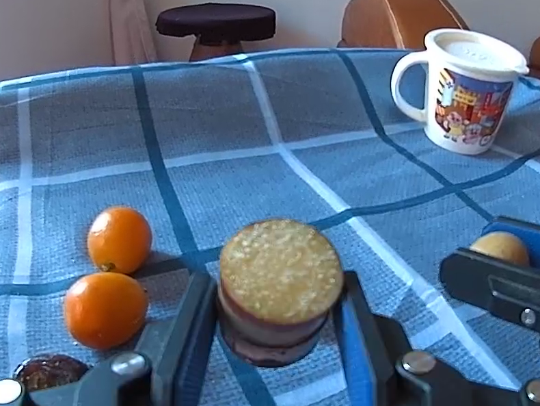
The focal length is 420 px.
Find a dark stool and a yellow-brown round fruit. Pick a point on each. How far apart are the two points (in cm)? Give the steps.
Dark stool: pixel (219, 26), depth ≈ 187.0 cm
Yellow-brown round fruit: pixel (105, 304), depth ≈ 17.0 cm
Difference across the image ≈ 79.1 cm
Depth difference = 187.0 − 17.0 = 170.0 cm
Total distance = √(difference across the image² + depth difference²) = √(79.1² + 170.0²) = 187.5 cm
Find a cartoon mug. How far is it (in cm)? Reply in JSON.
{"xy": [474, 72], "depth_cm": 31.7}
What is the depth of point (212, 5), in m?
2.125
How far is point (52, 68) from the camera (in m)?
1.689
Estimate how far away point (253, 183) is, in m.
0.310
